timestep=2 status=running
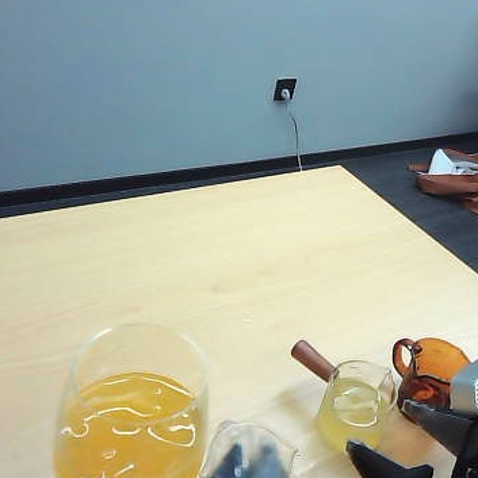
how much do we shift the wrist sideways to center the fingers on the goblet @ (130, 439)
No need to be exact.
left by 75 millimetres
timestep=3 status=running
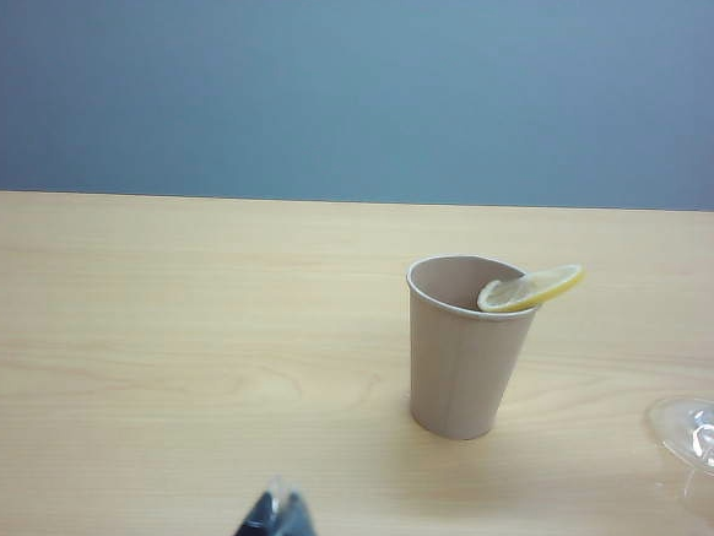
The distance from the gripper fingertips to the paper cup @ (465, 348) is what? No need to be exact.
217 millimetres
